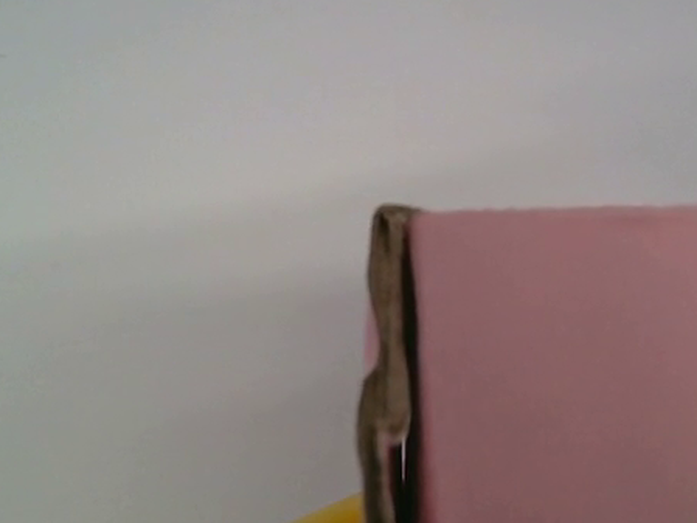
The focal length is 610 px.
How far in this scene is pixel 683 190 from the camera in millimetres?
289

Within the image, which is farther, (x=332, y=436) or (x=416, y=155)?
(x=416, y=155)

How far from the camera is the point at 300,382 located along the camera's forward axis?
0.219 metres

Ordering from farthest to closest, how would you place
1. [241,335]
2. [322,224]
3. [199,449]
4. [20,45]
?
[20,45] > [322,224] > [241,335] > [199,449]

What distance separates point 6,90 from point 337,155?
6.86 inches

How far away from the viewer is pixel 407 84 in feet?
1.112

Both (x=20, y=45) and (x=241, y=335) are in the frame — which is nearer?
(x=241, y=335)

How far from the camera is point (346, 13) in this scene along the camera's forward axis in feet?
1.266

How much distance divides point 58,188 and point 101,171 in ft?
0.066

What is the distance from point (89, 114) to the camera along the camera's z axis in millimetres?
316

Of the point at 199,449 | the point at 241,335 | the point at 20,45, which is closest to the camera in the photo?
the point at 199,449

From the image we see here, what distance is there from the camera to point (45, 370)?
22.1cm

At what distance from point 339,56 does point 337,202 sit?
118 mm

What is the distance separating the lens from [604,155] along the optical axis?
304 millimetres

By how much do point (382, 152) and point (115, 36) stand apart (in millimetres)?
176

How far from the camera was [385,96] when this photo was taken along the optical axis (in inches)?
13.07

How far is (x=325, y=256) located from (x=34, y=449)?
0.413 ft

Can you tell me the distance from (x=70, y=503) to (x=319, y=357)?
0.304 ft

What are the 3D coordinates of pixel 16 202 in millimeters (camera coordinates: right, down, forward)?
(-144, -25, 275)

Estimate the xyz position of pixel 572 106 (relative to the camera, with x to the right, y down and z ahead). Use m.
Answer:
(0.123, -0.085, 0.331)

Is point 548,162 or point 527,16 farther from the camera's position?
point 527,16

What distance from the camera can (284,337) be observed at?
0.760ft

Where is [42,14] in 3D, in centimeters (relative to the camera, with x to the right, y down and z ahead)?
(-17.7, -14.3, 37.4)
